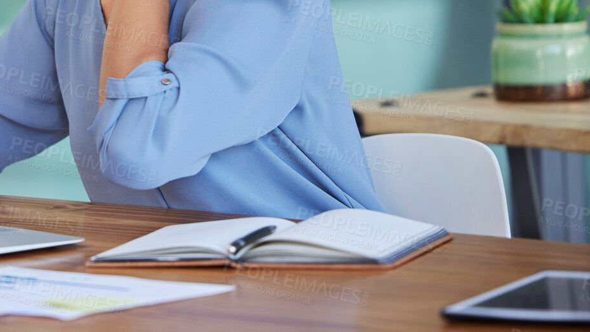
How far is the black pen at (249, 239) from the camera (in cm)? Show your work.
Edge pixels: (228, 254), (274, 224)
Actual size across the view ≈ 4.1 cm
Size in pixels = √((274 - 228)² + (254 - 224)²) = 55 px
Focal length ≈ 3290 px
Distance from the camera = focal length · actual size / size in pixels = 3290 · 4.1 / 55 = 245.3 cm
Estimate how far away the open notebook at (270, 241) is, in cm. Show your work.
Edge pixels: (135, 239), (450, 237)
Actual size across the view ≈ 23.8 cm
Size in pixels = √((450 - 135)² + (239 - 237)²) = 315 px
Distance from the camera = focal length · actual size / size in pixels = 3290 · 23.8 / 315 = 248.6 cm
